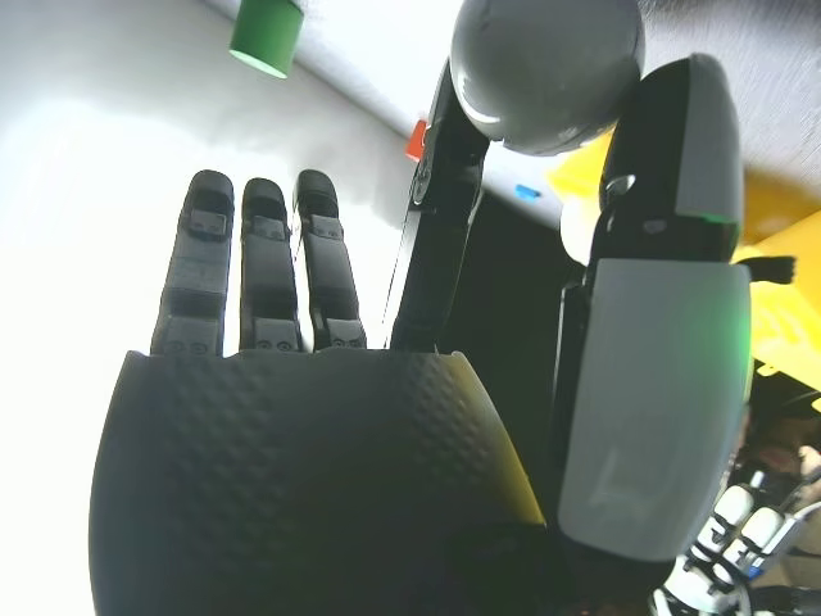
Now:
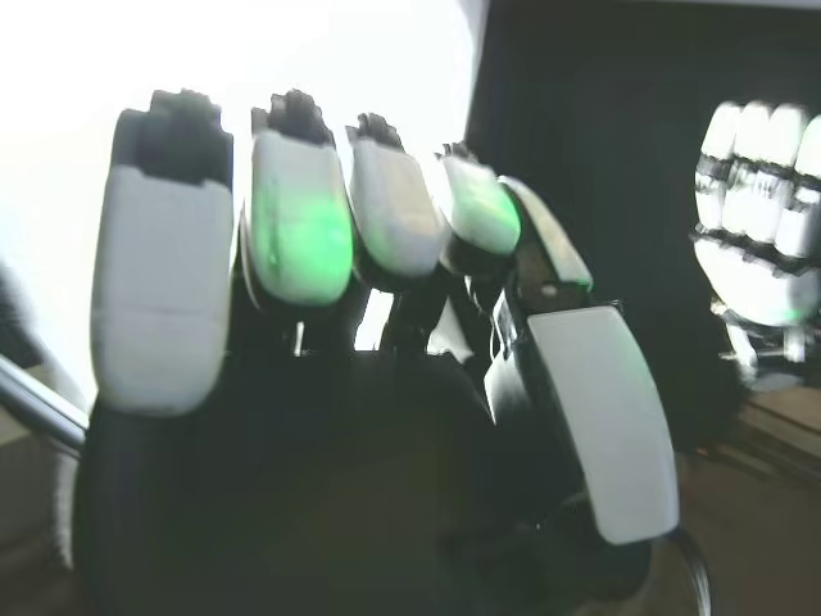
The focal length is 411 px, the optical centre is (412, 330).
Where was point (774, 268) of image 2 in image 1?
[706, 585]
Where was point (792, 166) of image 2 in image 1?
[735, 525]
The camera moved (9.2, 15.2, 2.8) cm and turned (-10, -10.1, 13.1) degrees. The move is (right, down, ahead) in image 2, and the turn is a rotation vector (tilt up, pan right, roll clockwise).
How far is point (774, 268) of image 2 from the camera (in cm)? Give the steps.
Match in image 1: (706, 585)
Lens distortion: too large to triangulate
Depth by eye ≈ 30.9 cm
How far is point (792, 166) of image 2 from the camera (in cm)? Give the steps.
Match in image 1: (735, 525)
Lens distortion: too large to triangulate
Depth by eye ≈ 26.5 cm
